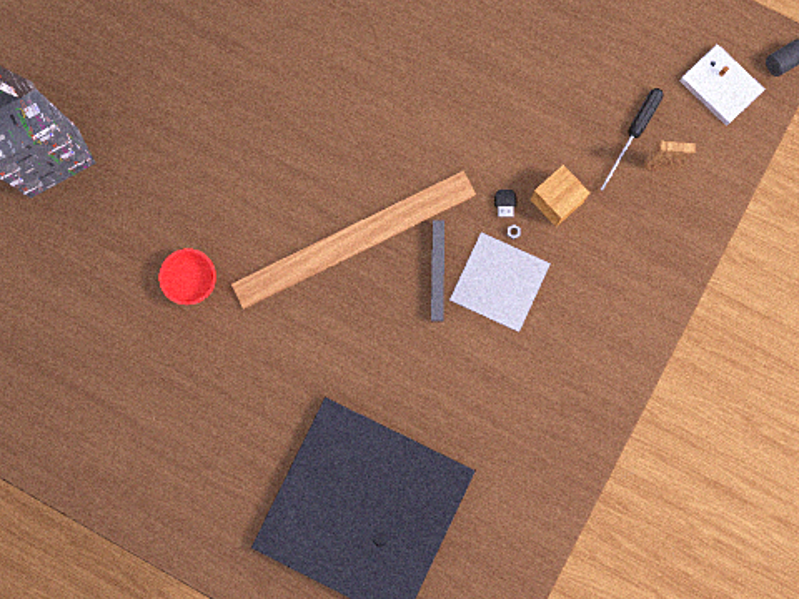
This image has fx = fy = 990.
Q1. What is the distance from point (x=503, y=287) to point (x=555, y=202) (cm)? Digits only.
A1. 10

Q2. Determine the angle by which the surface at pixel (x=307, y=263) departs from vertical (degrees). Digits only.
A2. 89

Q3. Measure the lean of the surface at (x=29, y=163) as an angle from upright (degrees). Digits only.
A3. 0

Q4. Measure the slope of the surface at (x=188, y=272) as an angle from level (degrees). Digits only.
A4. 0

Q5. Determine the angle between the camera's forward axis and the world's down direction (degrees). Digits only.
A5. 8

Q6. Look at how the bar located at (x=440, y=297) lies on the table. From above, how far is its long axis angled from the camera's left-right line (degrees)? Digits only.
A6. 89

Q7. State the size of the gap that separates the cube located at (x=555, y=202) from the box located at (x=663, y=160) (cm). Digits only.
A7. 7

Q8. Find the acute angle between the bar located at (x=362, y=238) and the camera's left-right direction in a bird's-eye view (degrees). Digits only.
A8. 26

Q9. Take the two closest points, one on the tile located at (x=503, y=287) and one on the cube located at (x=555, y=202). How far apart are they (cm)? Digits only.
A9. 4

